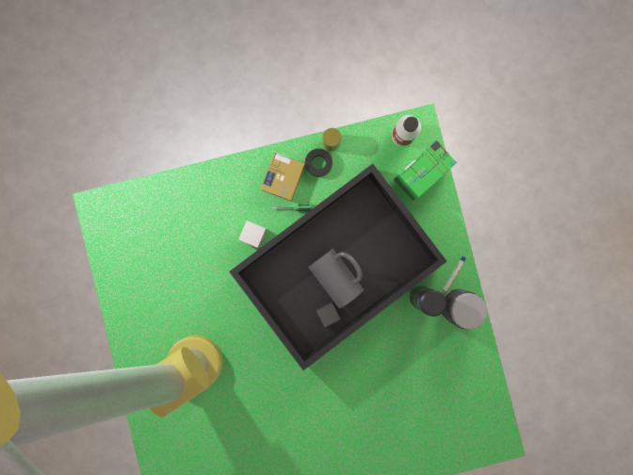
Q: Say the depth of the can @ column 428, row 301.
1: 106.3 cm
2: 164.3 cm
3: 253.9 cm
A: 1
Q: Let me know the depth of the box @ column 283, row 176.
1: 117.6 cm
2: 285.8 cm
3: 183.3 cm
A: 1
Q: Depth of the mug @ column 337, row 277 from the viewer?
1: 112.9 cm
2: 230.6 cm
A: 1
Q: How far does the camera sit from the block @ column 328, row 314?
1: 72.4 cm
2: 115.6 cm
A: 2
Q: Please tell me the depth of pixel column 87, row 65 as seen from the camera.
1: 109.0 cm
2: 216.4 cm
A: 2
